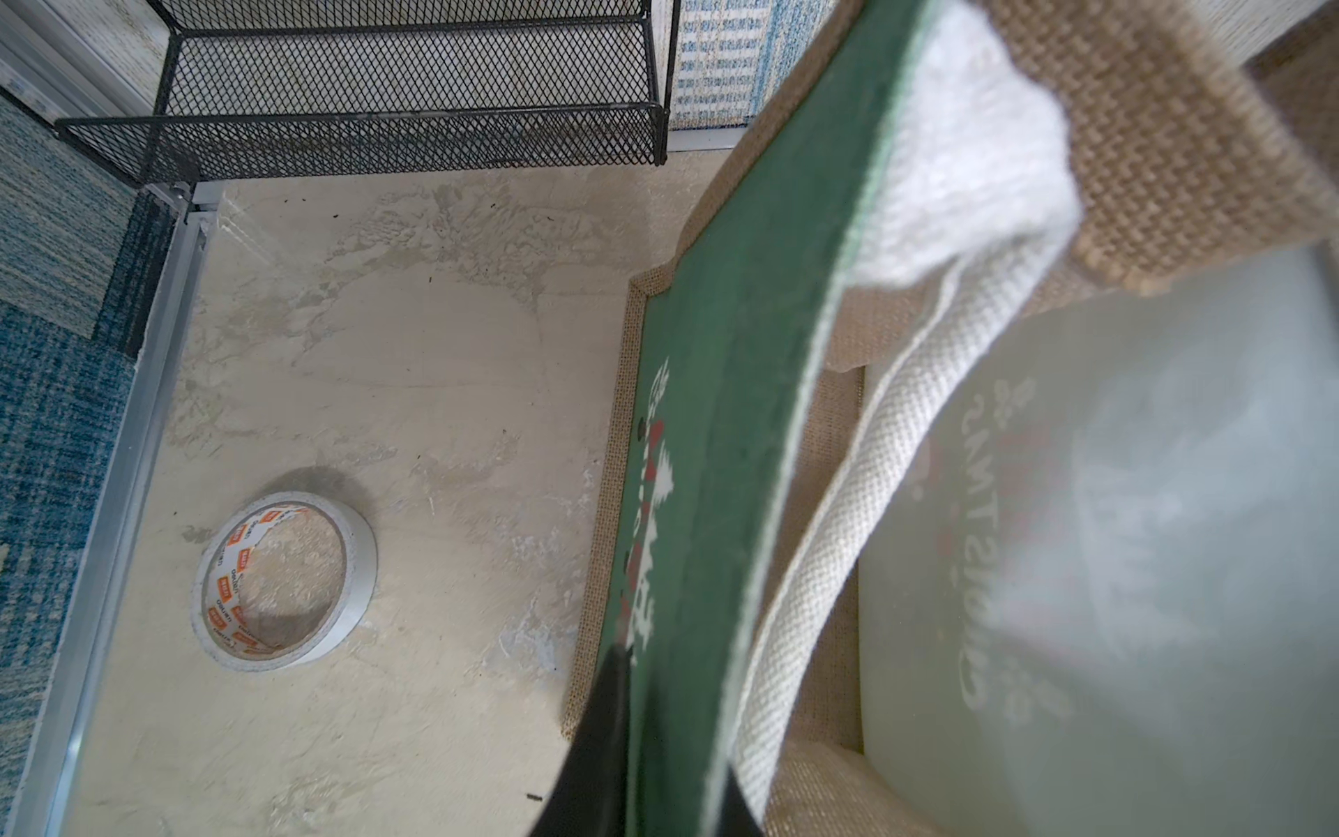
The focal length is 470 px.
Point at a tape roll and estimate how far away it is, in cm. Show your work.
Position in the image: (230, 643)
Opposite edges: (201, 560), (366, 609)
Size in the image = sqrt((366 - 201)^2 + (609 - 560)^2) = 172 px
Physical size ≈ 9.6 cm
Depth = focal length * physical size / size in the image = 470 * 9.6 / 172 = 26.2 cm
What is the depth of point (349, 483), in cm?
30.7
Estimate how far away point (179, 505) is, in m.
0.303
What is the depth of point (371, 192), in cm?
37.8
